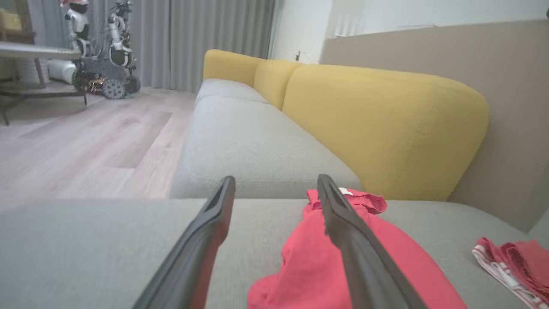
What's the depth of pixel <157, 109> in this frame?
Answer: ~2.11 metres
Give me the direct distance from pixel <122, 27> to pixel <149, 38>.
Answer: ~0.87 metres
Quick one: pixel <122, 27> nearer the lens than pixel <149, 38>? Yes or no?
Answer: yes
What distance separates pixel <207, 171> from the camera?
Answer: ~0.53 metres
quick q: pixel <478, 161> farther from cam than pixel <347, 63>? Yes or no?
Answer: no
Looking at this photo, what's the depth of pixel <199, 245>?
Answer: ~0.07 metres
